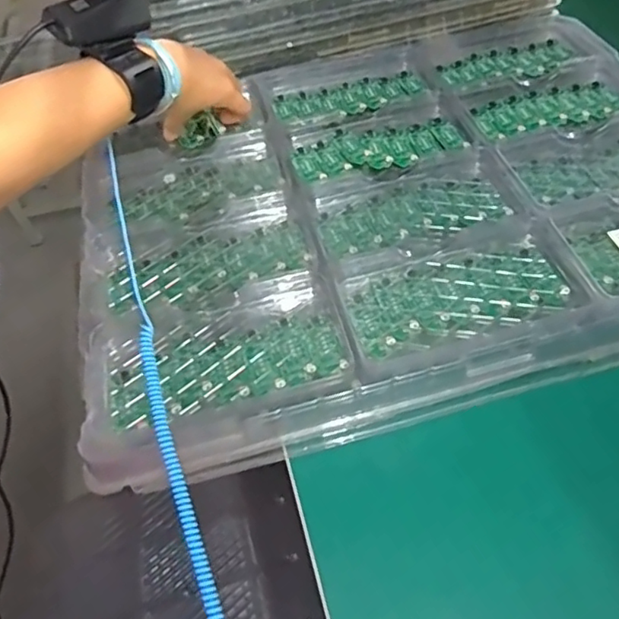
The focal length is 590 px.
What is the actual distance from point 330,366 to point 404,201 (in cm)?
17.4

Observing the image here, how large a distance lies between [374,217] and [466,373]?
0.164m

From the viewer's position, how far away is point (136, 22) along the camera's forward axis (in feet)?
1.351

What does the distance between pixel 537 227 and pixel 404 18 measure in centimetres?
37.4

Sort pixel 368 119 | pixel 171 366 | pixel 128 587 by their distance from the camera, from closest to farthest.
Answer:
pixel 171 366, pixel 368 119, pixel 128 587

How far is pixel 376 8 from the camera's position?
664 millimetres

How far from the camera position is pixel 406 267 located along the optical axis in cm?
45.7

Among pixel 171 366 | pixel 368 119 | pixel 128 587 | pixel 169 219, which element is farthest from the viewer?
pixel 128 587

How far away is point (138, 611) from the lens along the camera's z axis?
0.962 metres

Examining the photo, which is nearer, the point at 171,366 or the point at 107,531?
the point at 171,366

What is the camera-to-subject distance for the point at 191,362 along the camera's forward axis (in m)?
0.426

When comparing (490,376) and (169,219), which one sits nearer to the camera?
(490,376)

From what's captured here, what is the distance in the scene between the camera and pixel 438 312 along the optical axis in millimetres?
433

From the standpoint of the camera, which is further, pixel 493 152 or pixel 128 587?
pixel 128 587

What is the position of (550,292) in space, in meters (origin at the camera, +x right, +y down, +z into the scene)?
(0.181, -0.015, 0.434)

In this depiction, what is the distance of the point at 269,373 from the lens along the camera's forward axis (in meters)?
0.415

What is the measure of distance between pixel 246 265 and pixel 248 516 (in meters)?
0.686

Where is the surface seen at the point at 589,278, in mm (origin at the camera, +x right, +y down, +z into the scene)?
(212, -25, 436)

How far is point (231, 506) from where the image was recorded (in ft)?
3.459

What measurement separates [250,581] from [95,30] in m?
0.862

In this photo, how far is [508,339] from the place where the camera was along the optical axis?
0.395m

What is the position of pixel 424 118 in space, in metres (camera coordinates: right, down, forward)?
(0.115, -0.193, 0.562)

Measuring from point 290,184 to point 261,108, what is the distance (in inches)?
5.06
